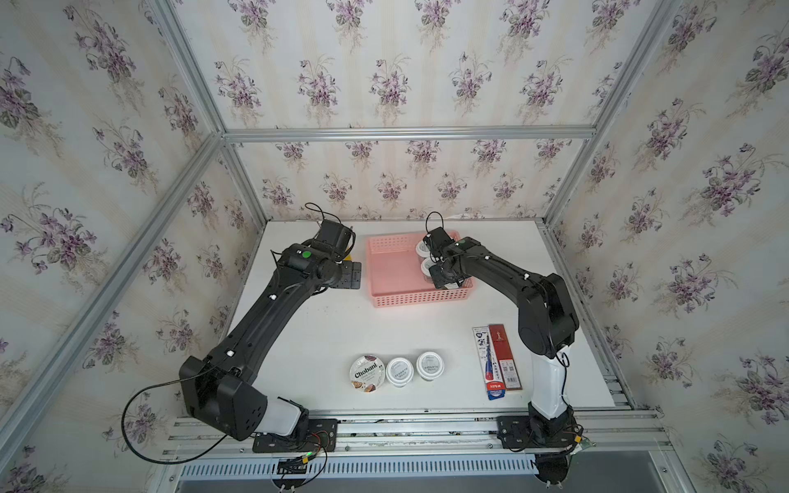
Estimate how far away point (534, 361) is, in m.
0.598
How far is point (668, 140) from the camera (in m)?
0.750
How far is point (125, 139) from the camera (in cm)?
64.1
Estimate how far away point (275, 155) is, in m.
1.031
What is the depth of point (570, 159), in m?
1.054
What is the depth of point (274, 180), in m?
1.112
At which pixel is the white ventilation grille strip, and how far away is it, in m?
(485, 468), 0.712 m
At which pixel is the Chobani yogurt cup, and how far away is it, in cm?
(367, 373), 79.7 cm
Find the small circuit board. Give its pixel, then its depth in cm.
(297, 465), 72.2 cm
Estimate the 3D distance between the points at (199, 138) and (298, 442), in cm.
85.5
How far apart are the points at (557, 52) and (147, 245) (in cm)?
112.8
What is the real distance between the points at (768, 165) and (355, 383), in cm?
96.7
